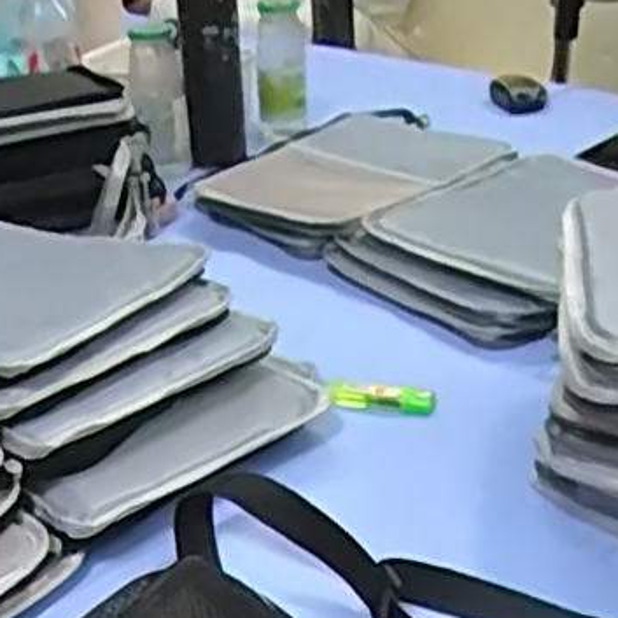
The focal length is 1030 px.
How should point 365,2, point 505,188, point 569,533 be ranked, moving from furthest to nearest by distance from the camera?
point 365,2, point 505,188, point 569,533

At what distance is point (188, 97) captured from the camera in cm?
113.9

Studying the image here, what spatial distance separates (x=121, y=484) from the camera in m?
0.587

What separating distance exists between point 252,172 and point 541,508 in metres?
0.519

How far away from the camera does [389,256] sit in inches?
35.02

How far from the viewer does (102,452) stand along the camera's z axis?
61.2 cm

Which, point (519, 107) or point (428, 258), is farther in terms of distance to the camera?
point (519, 107)

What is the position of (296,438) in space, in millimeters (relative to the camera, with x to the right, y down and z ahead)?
(-8, 86, 678)

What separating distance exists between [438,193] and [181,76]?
34.5 centimetres

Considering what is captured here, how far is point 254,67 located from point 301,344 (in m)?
0.548

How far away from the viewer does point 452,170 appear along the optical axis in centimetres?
103.4

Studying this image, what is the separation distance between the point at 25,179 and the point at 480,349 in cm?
43.6

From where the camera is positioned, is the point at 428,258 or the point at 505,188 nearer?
the point at 428,258

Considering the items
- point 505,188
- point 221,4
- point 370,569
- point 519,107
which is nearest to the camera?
point 370,569

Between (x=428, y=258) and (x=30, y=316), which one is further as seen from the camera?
(x=428, y=258)

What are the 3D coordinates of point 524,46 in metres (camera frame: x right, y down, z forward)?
(0.520, -0.635, 2.549)

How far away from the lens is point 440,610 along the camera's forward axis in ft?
1.723

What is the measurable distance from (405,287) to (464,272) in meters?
0.053

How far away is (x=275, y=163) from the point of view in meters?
1.044

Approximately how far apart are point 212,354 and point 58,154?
355 millimetres

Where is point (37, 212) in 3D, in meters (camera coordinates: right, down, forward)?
(-0.252, -0.090, 0.946)

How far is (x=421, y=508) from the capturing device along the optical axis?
625 mm

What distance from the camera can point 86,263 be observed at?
0.791 m
